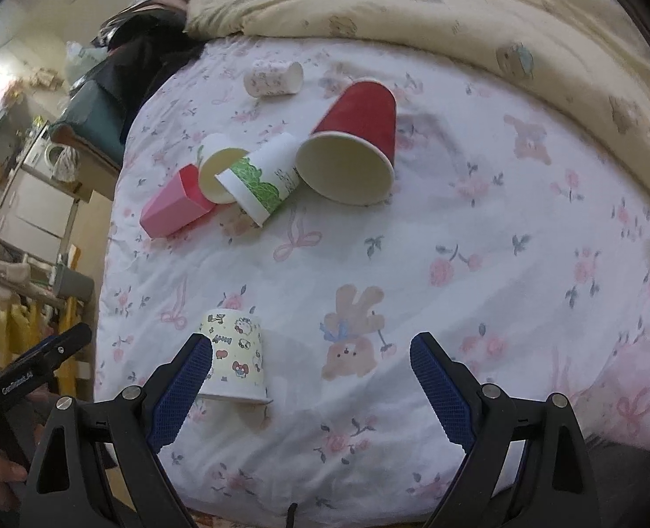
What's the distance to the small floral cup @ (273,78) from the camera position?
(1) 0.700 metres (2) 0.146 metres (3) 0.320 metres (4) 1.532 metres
(3)
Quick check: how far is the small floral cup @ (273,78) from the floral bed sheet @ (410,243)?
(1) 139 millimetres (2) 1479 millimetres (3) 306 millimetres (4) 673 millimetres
(3)
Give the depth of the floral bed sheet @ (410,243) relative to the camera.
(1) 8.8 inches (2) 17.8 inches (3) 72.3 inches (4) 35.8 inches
(1)
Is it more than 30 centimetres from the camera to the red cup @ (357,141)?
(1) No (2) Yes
(1)
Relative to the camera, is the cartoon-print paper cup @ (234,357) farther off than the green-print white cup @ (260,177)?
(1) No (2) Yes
(1)
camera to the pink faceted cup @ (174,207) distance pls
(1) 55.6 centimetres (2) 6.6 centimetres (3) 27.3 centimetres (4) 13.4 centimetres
(3)
